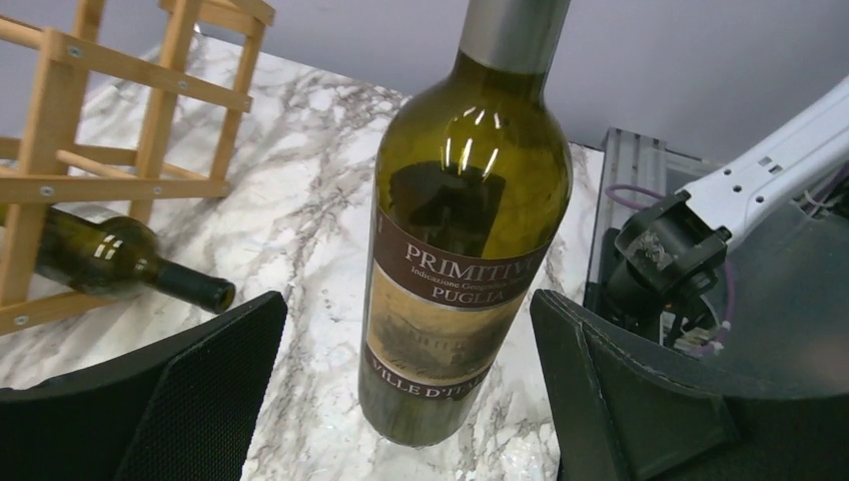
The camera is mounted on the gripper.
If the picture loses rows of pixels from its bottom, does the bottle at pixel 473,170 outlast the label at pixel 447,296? Yes.
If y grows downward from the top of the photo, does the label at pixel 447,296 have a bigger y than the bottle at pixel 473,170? Yes.
